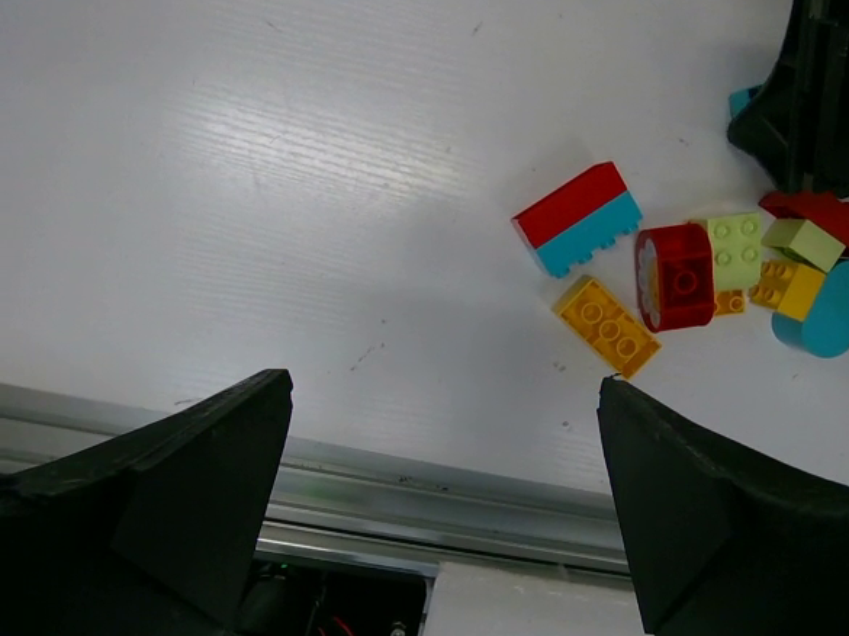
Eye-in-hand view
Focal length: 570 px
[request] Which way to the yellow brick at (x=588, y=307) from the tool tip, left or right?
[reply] Right.
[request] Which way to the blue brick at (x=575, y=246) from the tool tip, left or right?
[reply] Right.
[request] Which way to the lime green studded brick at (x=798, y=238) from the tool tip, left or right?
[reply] Right.
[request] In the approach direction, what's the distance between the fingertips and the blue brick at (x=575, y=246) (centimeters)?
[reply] 16.2 cm.
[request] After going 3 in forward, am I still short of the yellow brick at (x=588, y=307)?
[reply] Yes.
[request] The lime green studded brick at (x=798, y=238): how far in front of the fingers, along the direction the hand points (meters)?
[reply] 0.172 m.
